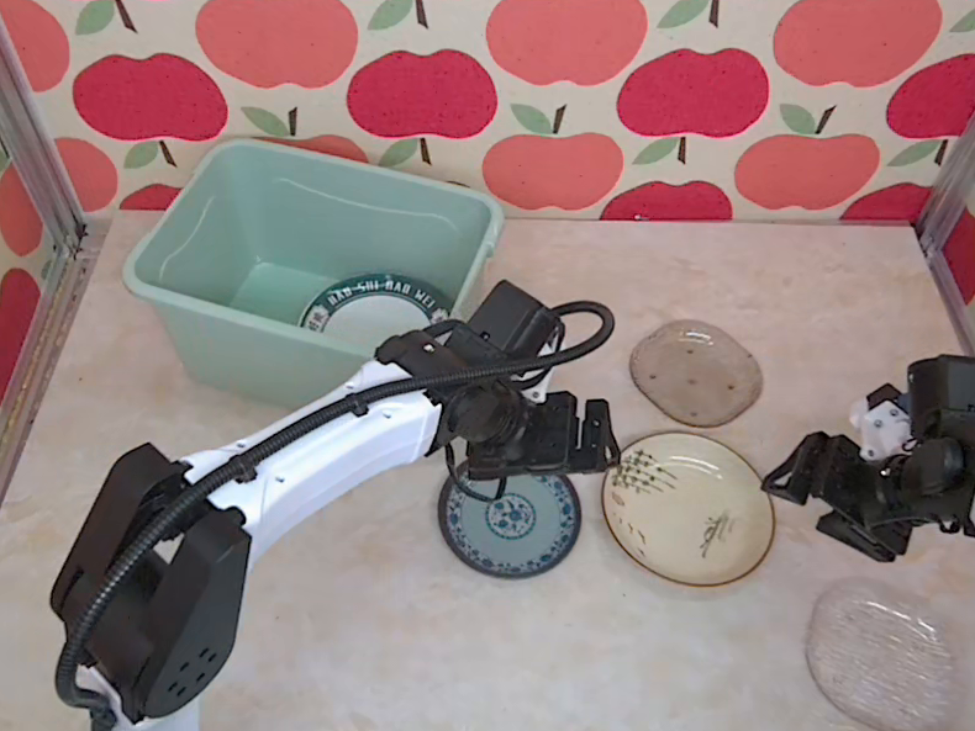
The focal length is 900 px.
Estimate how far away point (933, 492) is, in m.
0.68
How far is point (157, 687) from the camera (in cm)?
47.4
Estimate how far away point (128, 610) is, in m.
0.46
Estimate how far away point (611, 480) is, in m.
0.96
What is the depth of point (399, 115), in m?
1.14
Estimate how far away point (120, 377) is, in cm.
107.4
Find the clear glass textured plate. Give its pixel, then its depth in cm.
(886, 657), 86.9 cm
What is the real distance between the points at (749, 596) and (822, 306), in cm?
42.2
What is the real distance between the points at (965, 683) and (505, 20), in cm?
83.5
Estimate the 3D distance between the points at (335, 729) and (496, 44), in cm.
75.7
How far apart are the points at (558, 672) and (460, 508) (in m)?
0.19
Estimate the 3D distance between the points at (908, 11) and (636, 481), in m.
0.62
